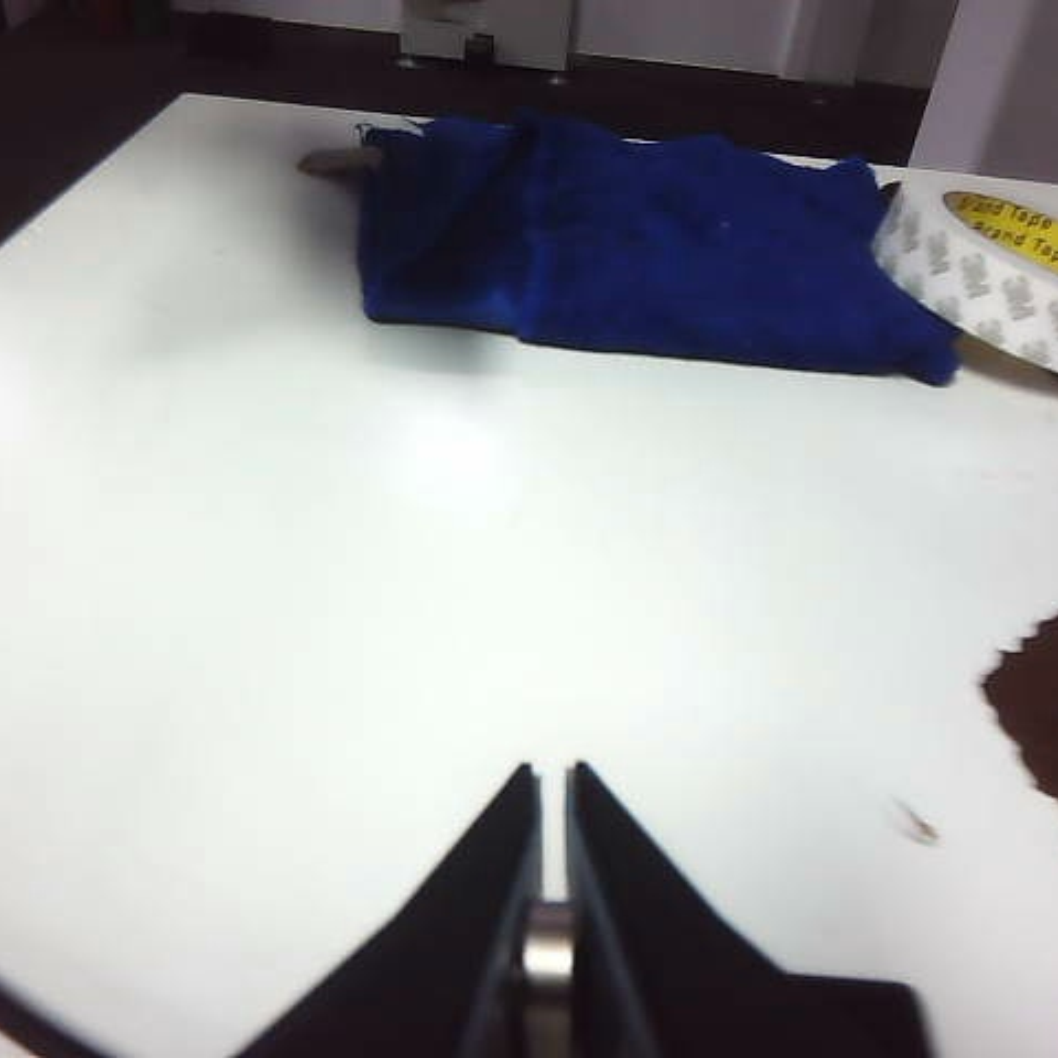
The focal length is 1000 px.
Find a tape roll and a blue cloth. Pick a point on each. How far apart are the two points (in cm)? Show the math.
Tape roll: pixel (1034, 285), depth ≈ 32.2 cm
Blue cloth: pixel (545, 230), depth ≈ 37.3 cm
Difference across the image ≈ 15.9 cm
Depth difference = 37.3 - 32.2 = 5.1 cm
Straight-line distance = √(difference across the image² + depth difference²) = √(15.9² + 5.1²) = 16.7 cm
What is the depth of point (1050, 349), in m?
0.329
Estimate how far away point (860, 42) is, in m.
2.852
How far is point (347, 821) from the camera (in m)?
0.186
